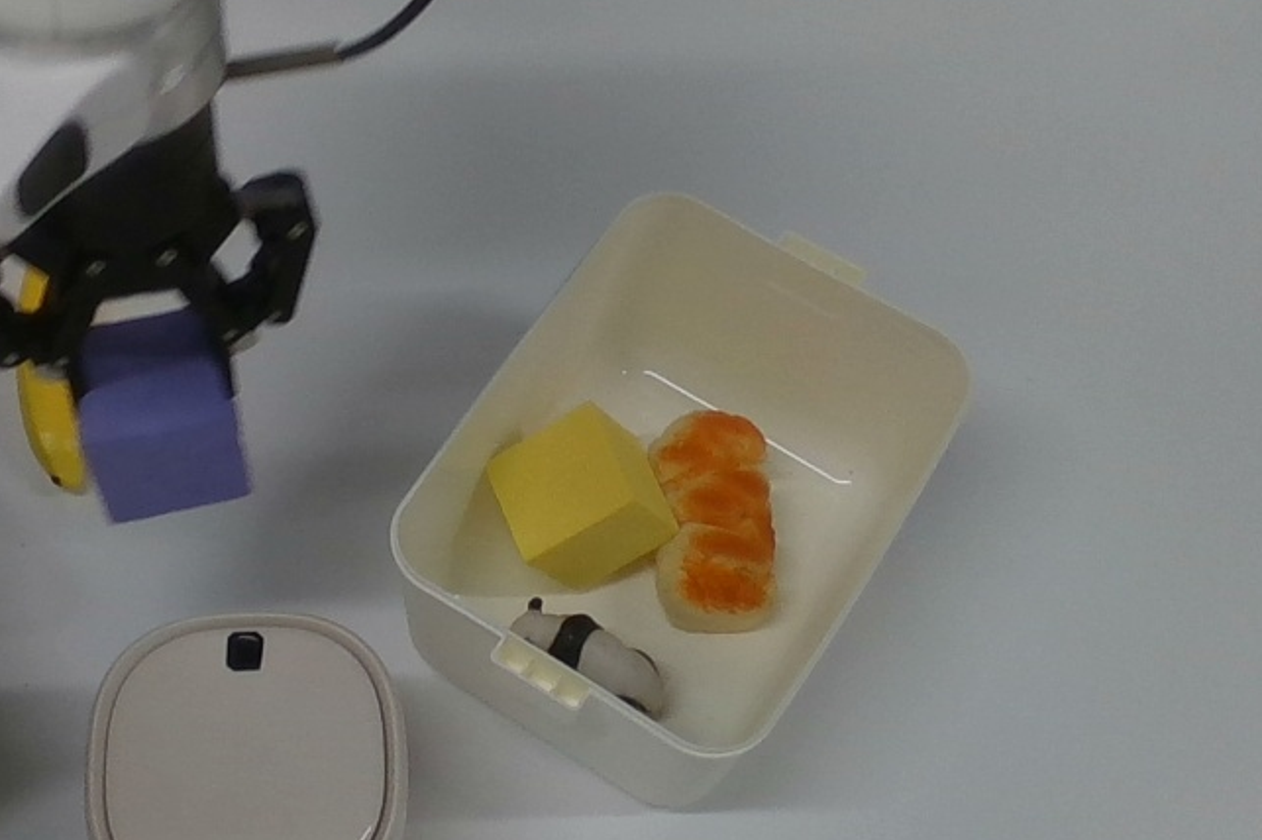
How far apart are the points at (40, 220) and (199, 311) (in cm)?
8.7
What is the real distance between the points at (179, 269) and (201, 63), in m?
0.106
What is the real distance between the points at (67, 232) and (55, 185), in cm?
6.3
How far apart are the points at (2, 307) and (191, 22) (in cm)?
18.1
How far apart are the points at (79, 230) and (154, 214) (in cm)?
2.5
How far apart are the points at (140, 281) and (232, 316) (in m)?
0.042
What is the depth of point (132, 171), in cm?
56.1
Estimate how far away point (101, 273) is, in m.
0.623
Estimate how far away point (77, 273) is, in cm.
62.1
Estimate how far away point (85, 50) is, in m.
0.507
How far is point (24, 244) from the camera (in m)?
0.614
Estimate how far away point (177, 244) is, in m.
0.627
